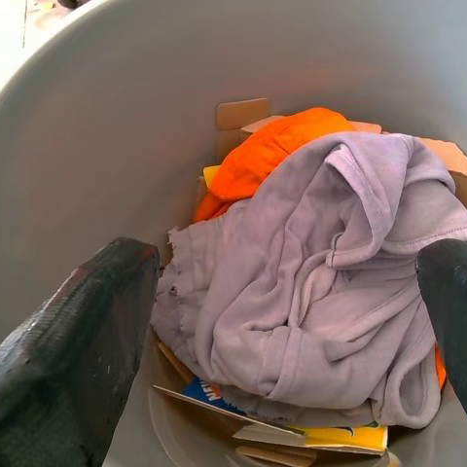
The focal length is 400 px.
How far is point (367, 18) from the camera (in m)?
0.280
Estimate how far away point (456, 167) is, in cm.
28.1
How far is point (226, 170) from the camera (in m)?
0.340
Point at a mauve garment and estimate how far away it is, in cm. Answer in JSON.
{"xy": [336, 283], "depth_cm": 29.9}
